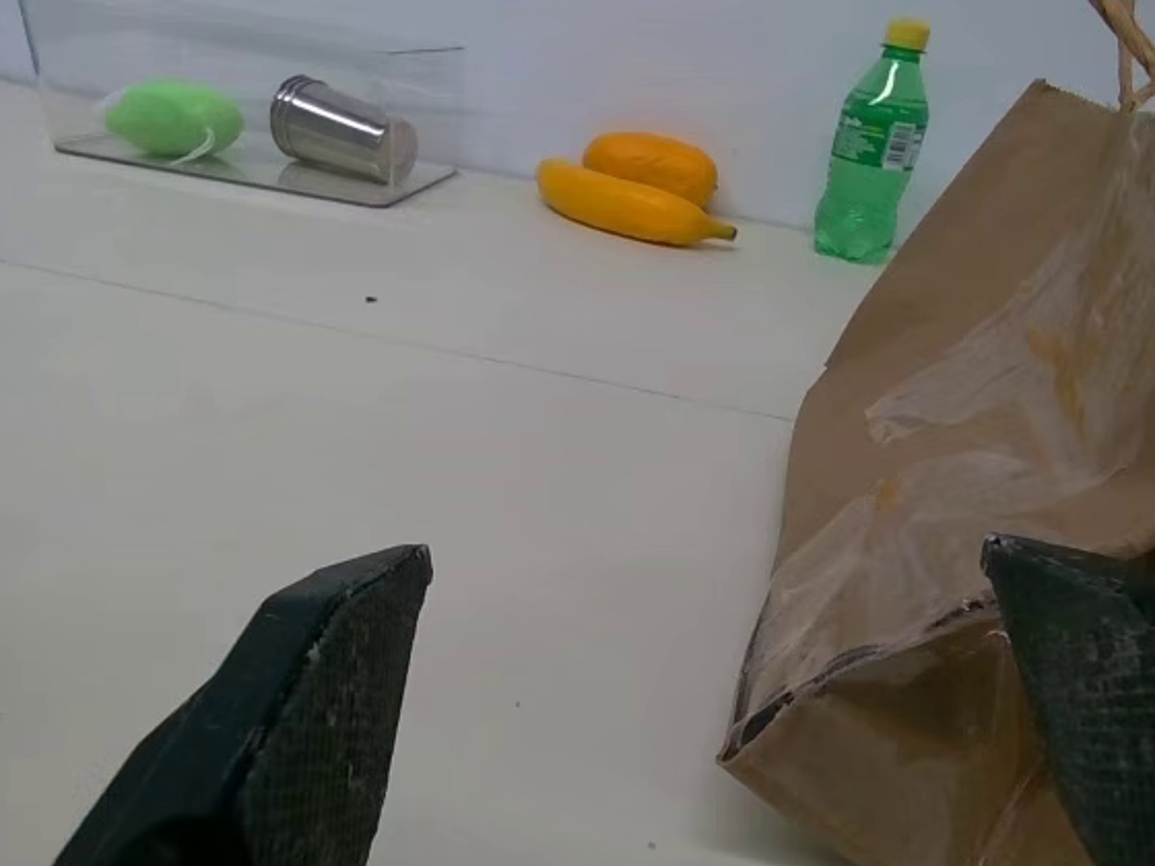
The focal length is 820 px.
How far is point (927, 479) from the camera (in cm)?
15.8
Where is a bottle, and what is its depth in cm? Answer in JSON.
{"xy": [883, 118], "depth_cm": 57.0}
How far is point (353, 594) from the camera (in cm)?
8.1
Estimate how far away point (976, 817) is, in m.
0.144
